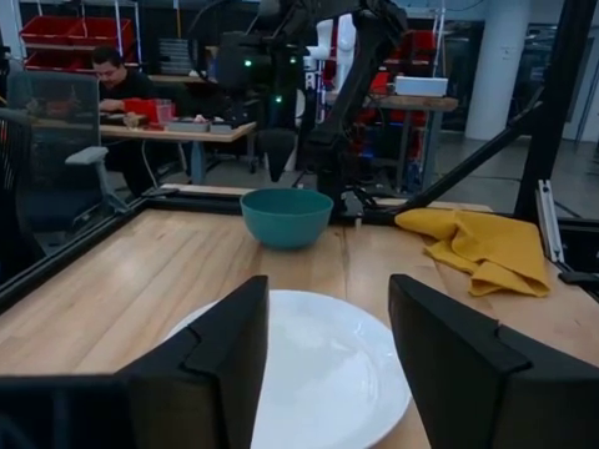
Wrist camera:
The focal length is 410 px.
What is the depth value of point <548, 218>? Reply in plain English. I'd estimate 71.4 cm.
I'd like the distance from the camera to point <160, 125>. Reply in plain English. It's about 236.8 cm away.
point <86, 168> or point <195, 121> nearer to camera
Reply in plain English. point <86, 168>
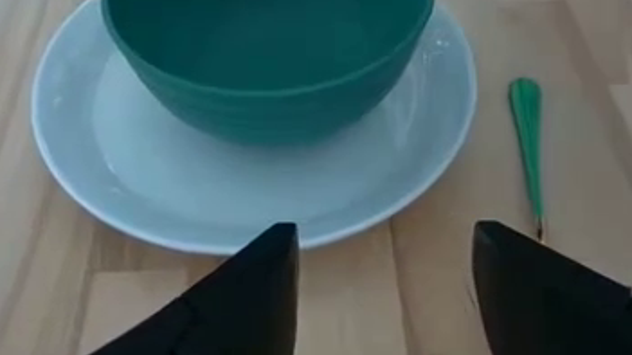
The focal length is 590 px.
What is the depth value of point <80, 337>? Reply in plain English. I'd estimate 24.3 cm.
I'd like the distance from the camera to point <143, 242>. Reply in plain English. It's about 27.0 cm away.
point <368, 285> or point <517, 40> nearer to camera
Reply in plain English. point <368, 285>
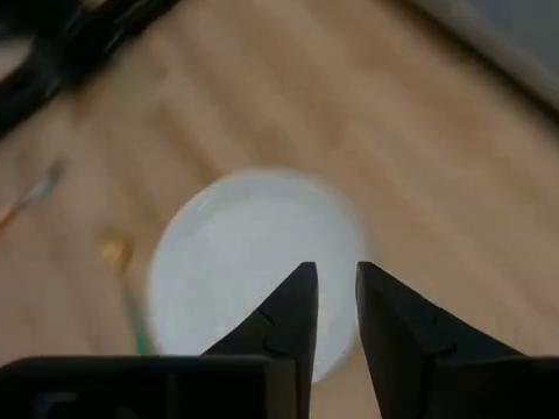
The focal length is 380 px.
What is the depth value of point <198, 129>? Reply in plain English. I'd estimate 48.8 cm.
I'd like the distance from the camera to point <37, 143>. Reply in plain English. It's about 56.1 cm away.
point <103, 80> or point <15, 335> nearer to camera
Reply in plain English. point <15, 335>
